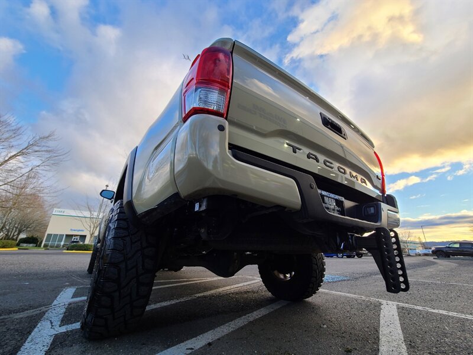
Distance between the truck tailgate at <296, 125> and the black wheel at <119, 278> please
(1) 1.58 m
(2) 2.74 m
1

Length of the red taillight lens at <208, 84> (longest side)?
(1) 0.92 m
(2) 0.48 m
2

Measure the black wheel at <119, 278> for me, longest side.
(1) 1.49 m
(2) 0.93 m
2

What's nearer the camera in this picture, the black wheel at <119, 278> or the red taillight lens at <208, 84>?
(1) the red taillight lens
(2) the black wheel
1

